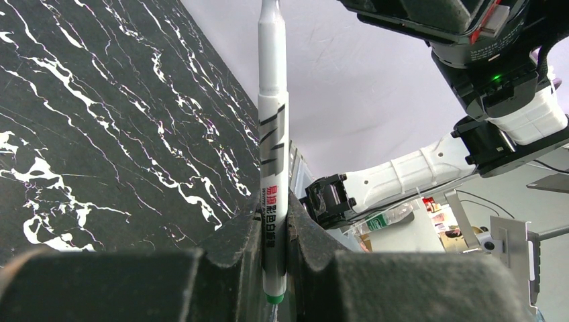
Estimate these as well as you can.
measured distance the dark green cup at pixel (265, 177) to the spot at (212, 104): no dark green cup visible
